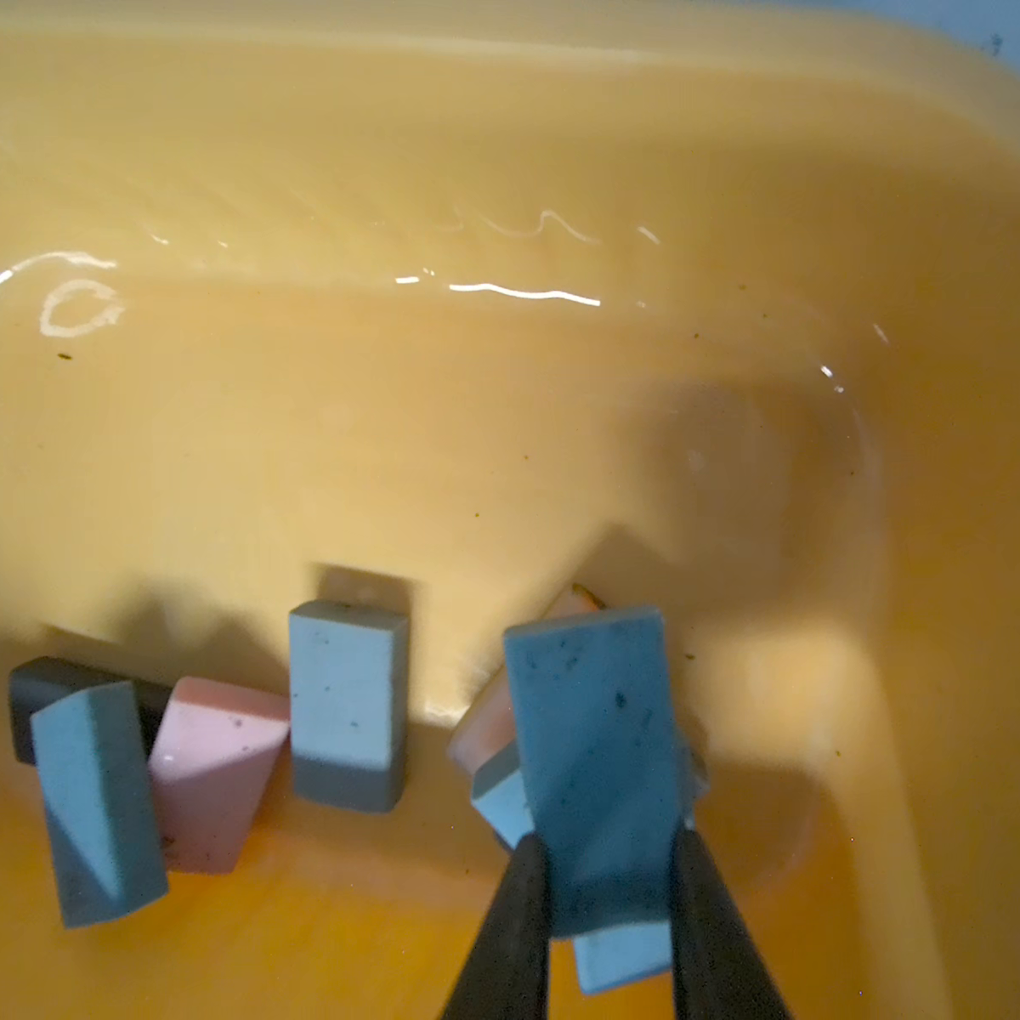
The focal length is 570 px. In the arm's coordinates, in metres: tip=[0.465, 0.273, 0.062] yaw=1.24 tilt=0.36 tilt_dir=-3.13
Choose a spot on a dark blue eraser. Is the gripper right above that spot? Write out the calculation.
Dark blue eraser: pixel (590, 733)
Going straight down, the gripper lands at: (597, 853)
Gap right in the image ~ 0.000 m
Gap up in the image ~ 0.022 m
Image right, in the arm's axes = (cos(yaw), sin(yaw)) = (cos(1.24), sin(1.24)) = (0.325, 0.946)
Image up, in the arm's axes = (-sin(yaw), cos(yaw)) = (-0.946, 0.325)
Move = gap right * image right + gap up * image up = 0.000 * (0.325, 0.946) + 0.022 * (-0.946, 0.325) = (-0.021, 0.007) m
New position = tip + move = (0.465, 0.273) + (-0.021, 0.007) = (0.444, 0.280) m
Distance to move = sqrt((-0.021)**2 + 0.007**2) = 0.022 m
Lined up (within 0.02 m)? 0.022 >= 0.02, so no
